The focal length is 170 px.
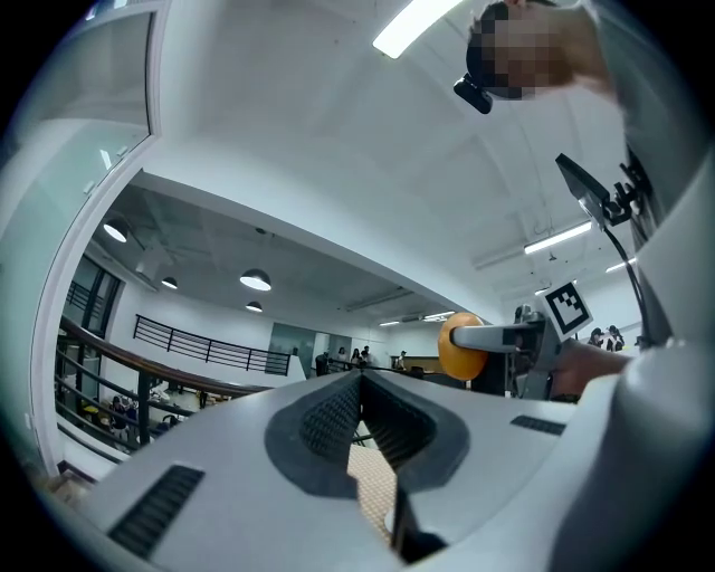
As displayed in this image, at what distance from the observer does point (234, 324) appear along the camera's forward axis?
536.8 cm

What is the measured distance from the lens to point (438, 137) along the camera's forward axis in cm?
167.6

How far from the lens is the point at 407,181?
93.24 inches

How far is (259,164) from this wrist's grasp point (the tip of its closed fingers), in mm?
1825

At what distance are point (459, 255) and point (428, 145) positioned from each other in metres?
2.297

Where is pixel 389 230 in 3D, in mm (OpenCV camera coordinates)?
(378, -675, 1968)

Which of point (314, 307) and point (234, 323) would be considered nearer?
point (234, 323)

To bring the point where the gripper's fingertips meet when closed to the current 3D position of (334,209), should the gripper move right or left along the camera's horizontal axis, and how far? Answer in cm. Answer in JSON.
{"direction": "left", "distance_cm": 23.6}

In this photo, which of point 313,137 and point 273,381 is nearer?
point 313,137

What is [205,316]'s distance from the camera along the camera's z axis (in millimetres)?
4807

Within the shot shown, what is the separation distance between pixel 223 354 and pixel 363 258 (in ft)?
21.350

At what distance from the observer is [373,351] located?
726.8 centimetres

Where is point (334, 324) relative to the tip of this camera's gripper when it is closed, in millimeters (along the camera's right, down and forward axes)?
(-1040, 1636, 7152)

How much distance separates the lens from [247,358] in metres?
5.396

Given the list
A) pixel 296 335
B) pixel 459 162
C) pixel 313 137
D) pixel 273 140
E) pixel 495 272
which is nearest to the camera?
pixel 273 140

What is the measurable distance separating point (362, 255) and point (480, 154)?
2328 millimetres

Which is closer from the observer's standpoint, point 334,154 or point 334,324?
point 334,154

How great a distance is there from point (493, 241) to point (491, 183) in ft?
5.091

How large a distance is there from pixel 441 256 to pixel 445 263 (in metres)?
0.129

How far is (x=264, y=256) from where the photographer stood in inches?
175.11

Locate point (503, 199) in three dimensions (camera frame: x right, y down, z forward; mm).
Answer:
(2544, -1526, 2218)

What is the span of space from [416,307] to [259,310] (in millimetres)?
5881

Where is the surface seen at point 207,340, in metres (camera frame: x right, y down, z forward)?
(-5.249, 1.883, 4.565)

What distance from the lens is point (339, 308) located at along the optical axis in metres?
7.642

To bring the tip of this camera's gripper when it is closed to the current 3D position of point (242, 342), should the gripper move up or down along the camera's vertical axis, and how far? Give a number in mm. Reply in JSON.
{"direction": "down", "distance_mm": 2044}

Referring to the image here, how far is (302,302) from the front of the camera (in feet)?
22.244

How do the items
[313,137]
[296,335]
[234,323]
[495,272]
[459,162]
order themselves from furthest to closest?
1. [296,335]
2. [234,323]
3. [495,272]
4. [459,162]
5. [313,137]
